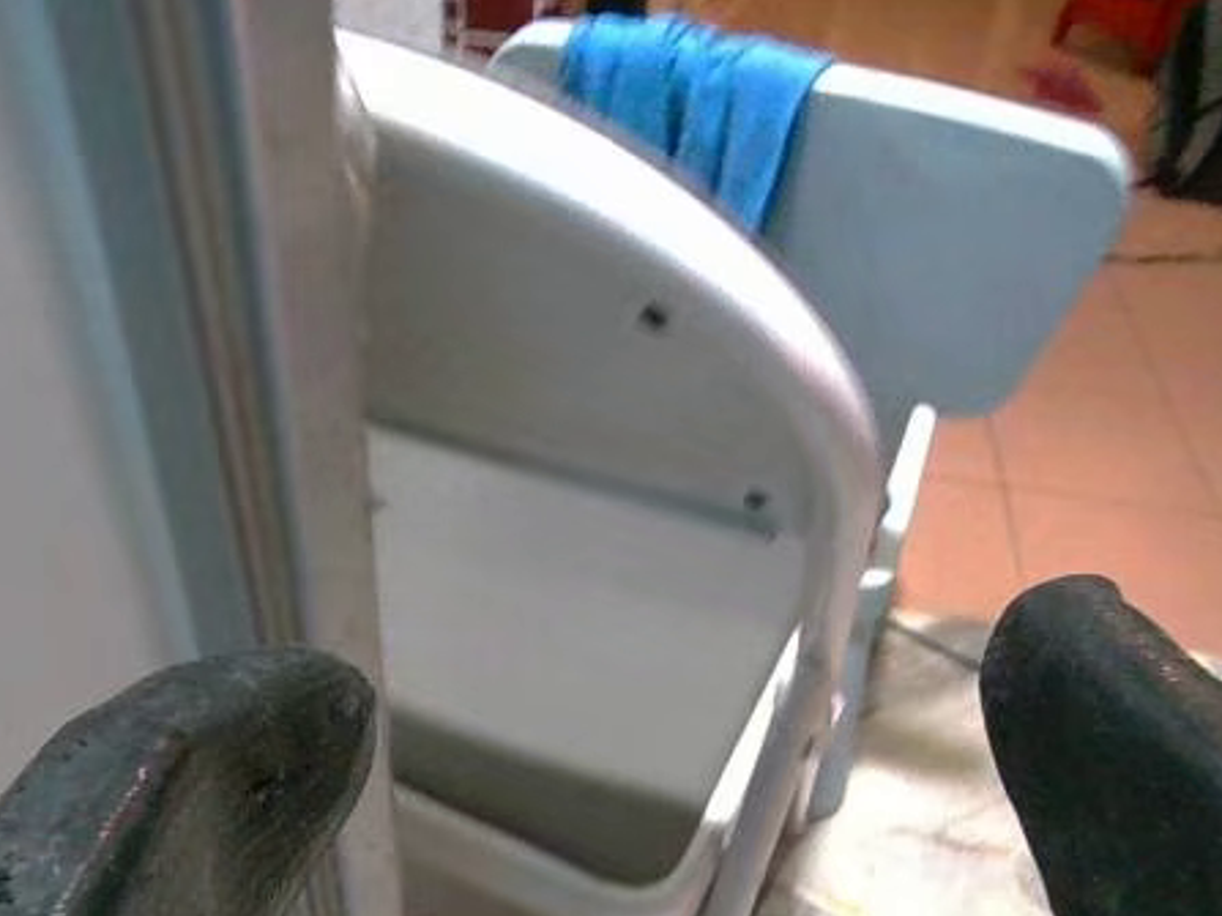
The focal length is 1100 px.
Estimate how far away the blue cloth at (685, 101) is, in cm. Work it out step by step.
True size ≈ 13.1 cm
Edges: (564, 52), (789, 143)
Size in the image = √((789 − 564)² + (143 − 52)²) = 243 px
Distance = focal length × true size / size in the image = 1100 × 13.1 / 243 = 59.3 cm
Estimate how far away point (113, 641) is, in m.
0.238
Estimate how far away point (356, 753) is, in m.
0.102
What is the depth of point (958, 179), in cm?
55.3
